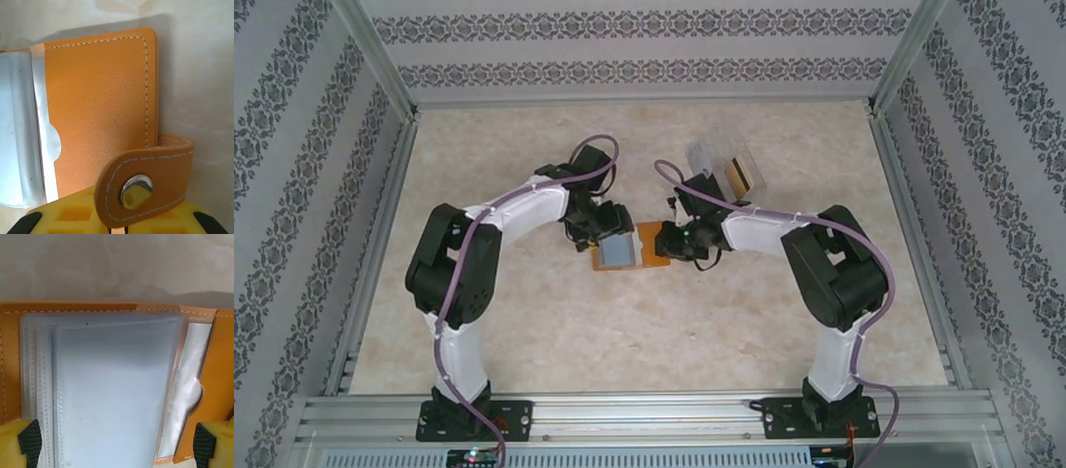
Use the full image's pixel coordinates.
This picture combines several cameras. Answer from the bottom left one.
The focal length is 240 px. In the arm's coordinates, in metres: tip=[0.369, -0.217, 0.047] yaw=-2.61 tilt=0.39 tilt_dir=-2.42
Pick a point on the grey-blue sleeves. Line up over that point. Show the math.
Grey-blue sleeves: at (107, 392)
Where the gripper would land: (104, 409)
Offset right in the image ≈ 0.001 m
Offset up in the image ≈ 0.008 m
Image right, in the arm's axes = (cos(yaw), sin(yaw)) = (cos(-2.61), sin(-2.61)) = (-0.862, -0.507)
Image up, in the arm's axes = (-sin(yaw), cos(yaw)) = (0.507, -0.862)
Move = offset right * image right + offset up * image up = 0.001 * (-0.862, -0.507) + 0.008 * (0.507, -0.862) = (0.003, -0.007) m
Target = tip + move = (0.369, -0.217) + (0.003, -0.007) = (0.372, -0.224) m
Length of the move = sqrt(0.003^2 + (-0.007)^2) = 0.008 m
Lined up already (within 0.02 m)? 0.008 < 0.02, so yes
